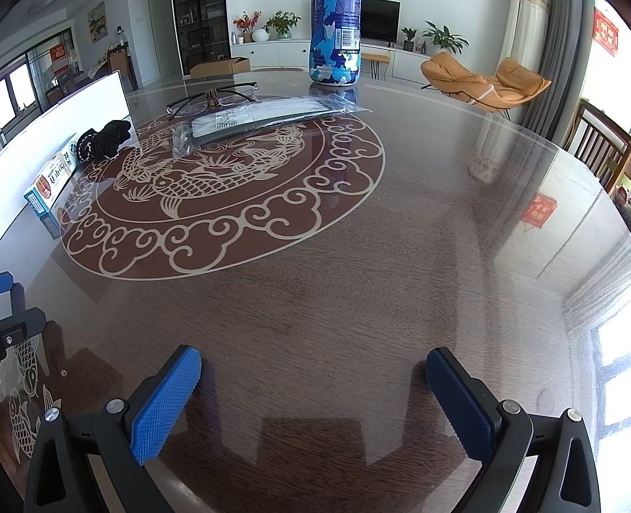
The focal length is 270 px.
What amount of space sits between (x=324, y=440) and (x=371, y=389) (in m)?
0.031

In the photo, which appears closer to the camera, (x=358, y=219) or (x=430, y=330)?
(x=430, y=330)

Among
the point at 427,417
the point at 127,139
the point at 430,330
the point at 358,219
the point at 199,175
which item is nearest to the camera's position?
the point at 427,417

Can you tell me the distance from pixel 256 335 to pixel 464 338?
10.7 cm

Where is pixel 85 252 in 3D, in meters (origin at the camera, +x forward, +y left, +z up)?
(0.154, 0.185, 0.007)

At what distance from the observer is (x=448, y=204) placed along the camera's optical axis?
18.7cm

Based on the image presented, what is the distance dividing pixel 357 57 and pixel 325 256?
1.297 ft

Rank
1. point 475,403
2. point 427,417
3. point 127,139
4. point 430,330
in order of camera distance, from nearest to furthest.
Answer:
point 475,403 → point 427,417 → point 430,330 → point 127,139

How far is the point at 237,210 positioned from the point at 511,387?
0.661 ft

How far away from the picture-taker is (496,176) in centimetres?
22.7

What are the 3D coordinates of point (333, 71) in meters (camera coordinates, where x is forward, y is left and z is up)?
(0.359, -0.030, 0.304)

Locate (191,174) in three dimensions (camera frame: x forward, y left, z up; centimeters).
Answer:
(20.9, 10.8, 7.3)

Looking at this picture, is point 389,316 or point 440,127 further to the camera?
point 440,127

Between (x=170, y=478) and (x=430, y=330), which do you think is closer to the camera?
(x=170, y=478)

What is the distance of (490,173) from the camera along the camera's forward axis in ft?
0.751

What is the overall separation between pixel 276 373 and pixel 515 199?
25.8 centimetres

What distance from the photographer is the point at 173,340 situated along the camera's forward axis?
0.383ft

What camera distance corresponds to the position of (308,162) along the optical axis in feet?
0.710

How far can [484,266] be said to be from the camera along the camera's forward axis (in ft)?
0.491

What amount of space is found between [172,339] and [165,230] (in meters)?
0.085

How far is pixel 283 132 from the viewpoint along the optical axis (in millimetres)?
257

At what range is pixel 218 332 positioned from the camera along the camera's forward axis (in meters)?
0.121

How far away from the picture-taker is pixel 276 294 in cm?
13.5
